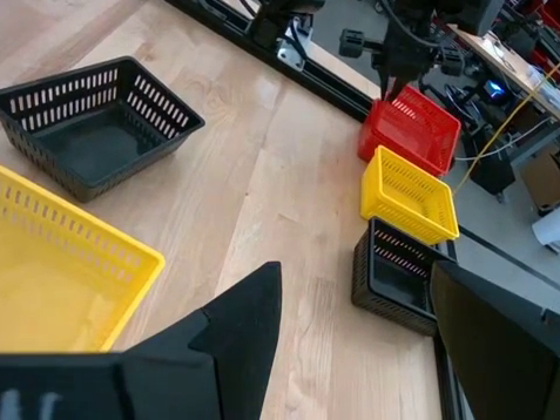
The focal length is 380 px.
Query: is the black basket seen at (95, 120) thinner than 3.1 inches across
1) No 2) Yes
Result: 1
Query: How far away does the red basket seen at (407, 126) sit from the point where this was shot?
1) 29 inches 2) 45 inches 3) 18 inches
Result: 1
Query: If I'm looking through this camera, how far away is the black basket seen at (95, 120)?
1) 30 inches 2) 16 inches
Result: 2
